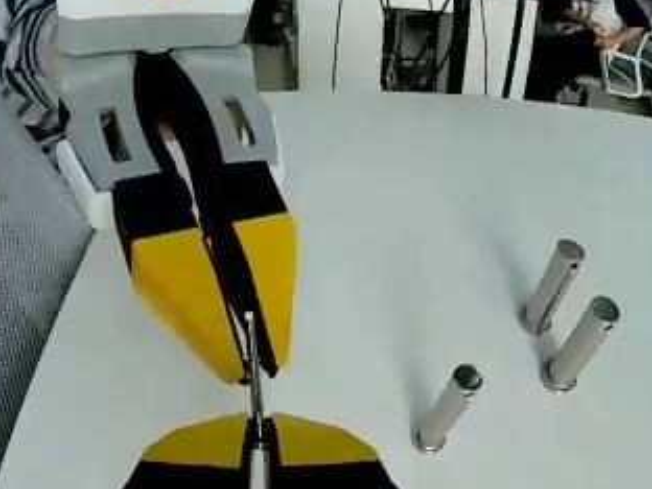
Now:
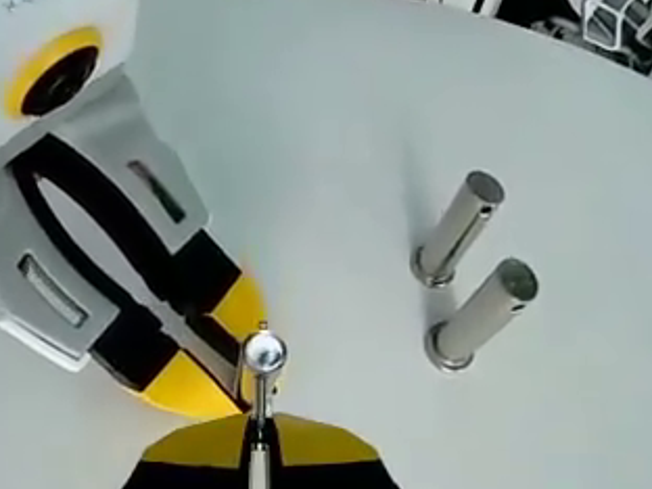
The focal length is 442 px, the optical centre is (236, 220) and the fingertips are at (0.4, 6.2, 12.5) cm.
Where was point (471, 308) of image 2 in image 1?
[570, 344]
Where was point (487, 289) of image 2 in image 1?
[582, 326]
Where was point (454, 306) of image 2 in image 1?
[556, 346]
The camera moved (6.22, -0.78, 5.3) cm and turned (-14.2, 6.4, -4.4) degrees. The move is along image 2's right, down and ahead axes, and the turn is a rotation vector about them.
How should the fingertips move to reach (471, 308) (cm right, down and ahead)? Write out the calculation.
Same point in image 1: (570, 344)
Lens distortion: too large to triangulate
Depth by eye ≈ 16.0 cm
Right of the camera ≈ 9.6 cm
Down from the camera ≈ 3.6 cm
Offset = (right, down, depth) - fingertips = (9.6, 3.6, 16.0) - (0.4, 6.2, 12.5) = (9.2, -2.6, 3.5) cm
Between the fingers? no
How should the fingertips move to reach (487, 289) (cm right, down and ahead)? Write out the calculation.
Same point in image 1: (582, 326)
Lens distortion: too large to triangulate
Depth by eye ≈ 14.9 cm
Right of the camera ≈ 9.7 cm
Down from the camera ≈ 2.6 cm
Offset = (right, down, depth) - fingertips = (9.7, 2.6, 14.9) - (0.4, 6.2, 12.5) = (9.3, -3.6, 2.4) cm
Between the fingers? no
